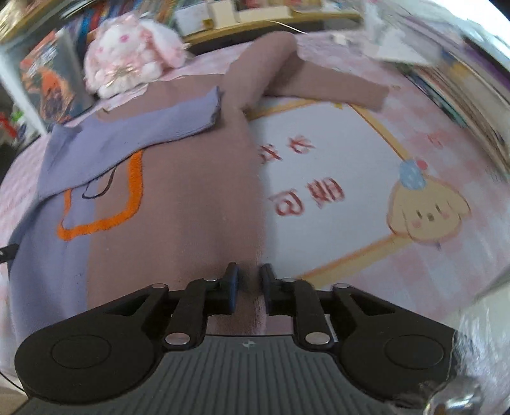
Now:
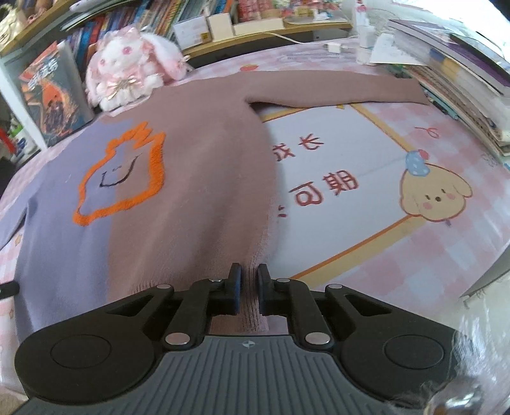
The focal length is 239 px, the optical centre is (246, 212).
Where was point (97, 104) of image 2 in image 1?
[96, 92]
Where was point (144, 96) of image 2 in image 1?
[142, 84]
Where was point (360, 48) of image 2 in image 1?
[368, 42]
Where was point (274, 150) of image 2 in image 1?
[260, 152]
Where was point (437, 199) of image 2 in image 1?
[429, 216]
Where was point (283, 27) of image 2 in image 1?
[289, 16]
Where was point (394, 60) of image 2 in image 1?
[402, 57]
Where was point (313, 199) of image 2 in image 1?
[293, 208]
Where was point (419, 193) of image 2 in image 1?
[410, 209]
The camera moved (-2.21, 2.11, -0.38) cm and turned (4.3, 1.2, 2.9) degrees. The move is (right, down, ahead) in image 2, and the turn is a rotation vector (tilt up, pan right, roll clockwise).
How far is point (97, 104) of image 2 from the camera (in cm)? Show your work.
Match in image 1: (96, 92)
Lens distortion: too large to triangulate
Depth by eye: about 44.1 cm
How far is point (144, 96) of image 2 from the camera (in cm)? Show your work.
Match in image 1: (142, 84)
Lens distortion: too large to triangulate
Depth by eye: about 42.4 cm
